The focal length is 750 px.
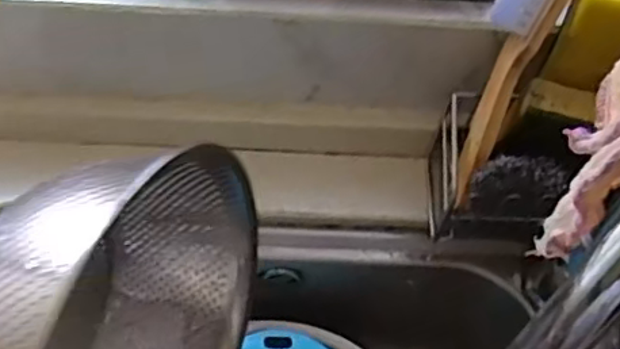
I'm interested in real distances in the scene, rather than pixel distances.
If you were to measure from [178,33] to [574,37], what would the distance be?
0.261 meters

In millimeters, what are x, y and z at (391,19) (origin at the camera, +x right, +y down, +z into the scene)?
(55, -104, 504)

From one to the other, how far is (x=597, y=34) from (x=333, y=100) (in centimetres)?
19.6

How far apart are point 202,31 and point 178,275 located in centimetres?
16.8

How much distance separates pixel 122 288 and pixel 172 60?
16.7cm

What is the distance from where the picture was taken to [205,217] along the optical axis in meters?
0.502

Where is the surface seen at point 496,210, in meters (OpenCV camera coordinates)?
(0.128, 0.025, 0.520)

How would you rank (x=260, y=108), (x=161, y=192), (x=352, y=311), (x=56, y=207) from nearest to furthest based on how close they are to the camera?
(x=56, y=207) → (x=161, y=192) → (x=260, y=108) → (x=352, y=311)

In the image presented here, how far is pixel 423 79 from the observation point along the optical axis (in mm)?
575

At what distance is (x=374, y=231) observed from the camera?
60.3 cm

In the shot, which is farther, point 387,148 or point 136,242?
point 387,148

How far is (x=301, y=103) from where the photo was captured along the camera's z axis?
0.574m

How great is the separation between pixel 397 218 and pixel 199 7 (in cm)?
22.6

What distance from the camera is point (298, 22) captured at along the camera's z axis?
50.4 cm

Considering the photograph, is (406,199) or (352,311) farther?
(352,311)

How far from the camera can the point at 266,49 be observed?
1.726 feet

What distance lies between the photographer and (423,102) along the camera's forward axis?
0.593 metres

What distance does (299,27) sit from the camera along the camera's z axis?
507 millimetres

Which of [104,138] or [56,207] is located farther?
[104,138]

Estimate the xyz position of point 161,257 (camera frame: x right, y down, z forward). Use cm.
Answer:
(-10.1, 5.7, 51.4)

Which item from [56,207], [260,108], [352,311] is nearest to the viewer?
[56,207]

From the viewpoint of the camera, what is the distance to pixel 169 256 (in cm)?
51.4

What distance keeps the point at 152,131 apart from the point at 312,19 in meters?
0.172
